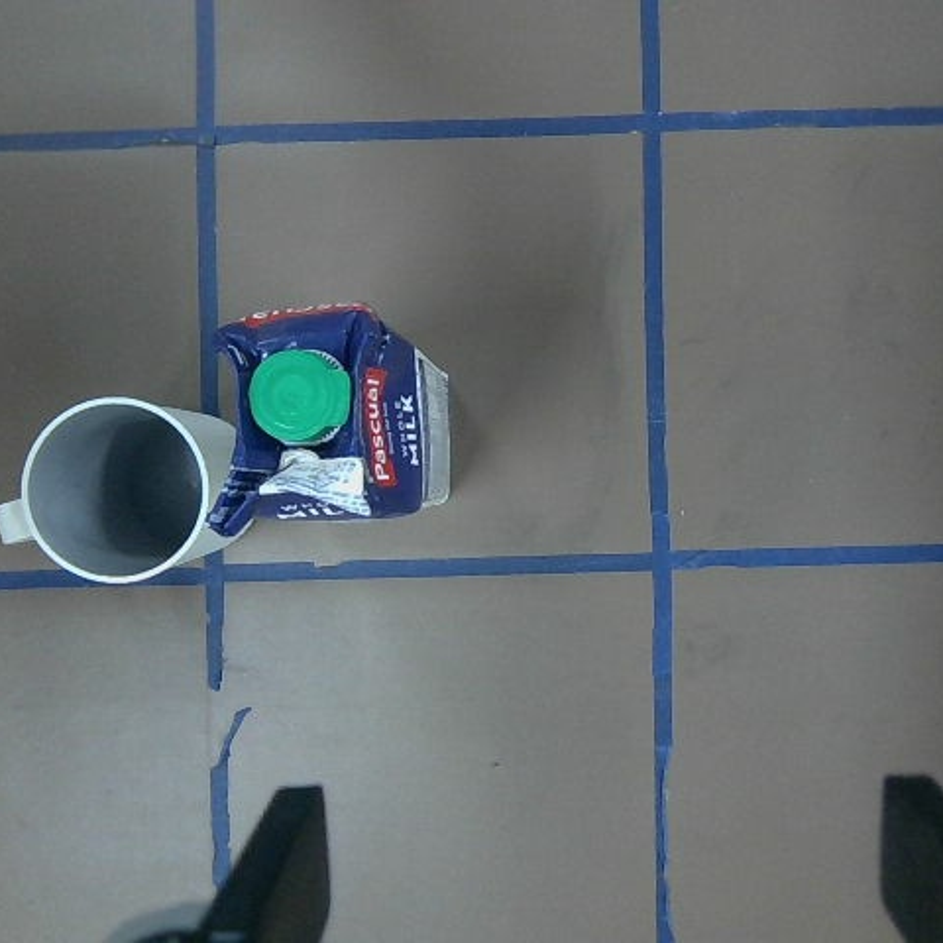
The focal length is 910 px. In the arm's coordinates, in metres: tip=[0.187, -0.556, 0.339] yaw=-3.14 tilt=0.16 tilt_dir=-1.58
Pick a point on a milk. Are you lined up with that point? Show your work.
Milk: at (336, 433)
Spot straight below the gripper: (555, 606)
Error right in the picture ~ -0.077 m
Error up in the picture ~ 0.080 m
Picture right, in the arm's axes = (cos(yaw), sin(yaw)) = (cos(-3.14), sin(-3.14)) = (-1.000, -0.002)
Picture up, in the arm's axes = (-sin(yaw), cos(yaw)) = (0.002, -1.000)
Move = error right * picture right + error up * picture up = -0.077 * (-1.000, -0.002) + 0.080 * (0.002, -1.000) = (0.077, -0.080) m
New position = tip + move = (0.187, -0.556) + (0.077, -0.080) = (0.264, -0.636) m
Distance to move = sqrt(0.077**2 + (-0.080)**2) = 0.111 m
Lined up (within 0.02 m)? 0.111 >= 0.02, so no
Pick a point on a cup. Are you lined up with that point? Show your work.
Cup: at (114, 494)
Spot straight below the gripper: (555, 606)
Error right in the picture ~ -0.232 m
Error up in the picture ~ 0.067 m
Picture right, in the arm's axes = (cos(yaw), sin(yaw)) = (cos(-3.14), sin(-3.14)) = (-1.000, -0.002)
Picture up, in the arm's axes = (-sin(yaw), cos(yaw)) = (0.002, -1.000)
Move = error right * picture right + error up * picture up = -0.232 * (-1.000, -0.002) + 0.067 * (0.002, -1.000) = (0.232, -0.067) m
New position = tip + move = (0.187, -0.556) + (0.232, -0.067) = (0.419, -0.623) m
Distance to move = sqrt(0.232**2 + (-0.067)**2) = 0.241 m
Lined up (within 0.02 m)? 0.241 >= 0.02, so no
